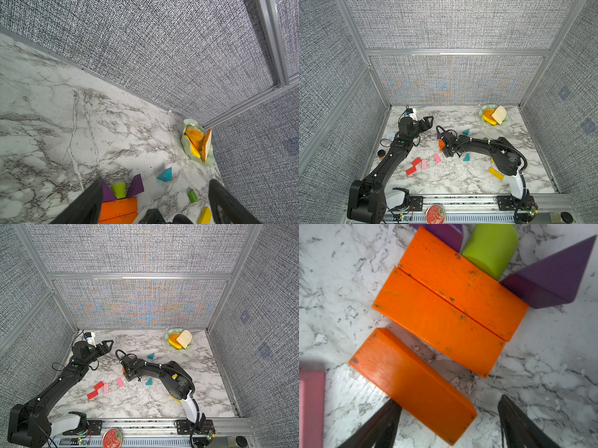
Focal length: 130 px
camera depth of the loose orange wooden bar at (412, 379): 8.4 centimeters
camera depth of the lime-green wooden stub at (489, 249): 8.0 centimeters
camera depth of the surface at (413, 251): 8.0 centimeters
